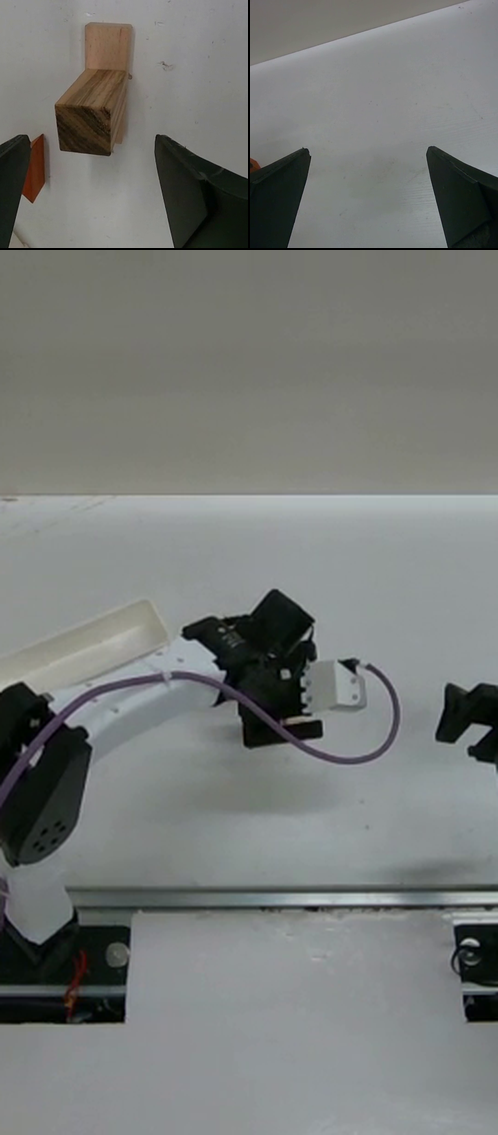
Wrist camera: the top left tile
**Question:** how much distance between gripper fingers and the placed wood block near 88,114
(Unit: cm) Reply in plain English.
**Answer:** The gap from the gripper tips to the placed wood block near 88,114 is around 1.9 cm.

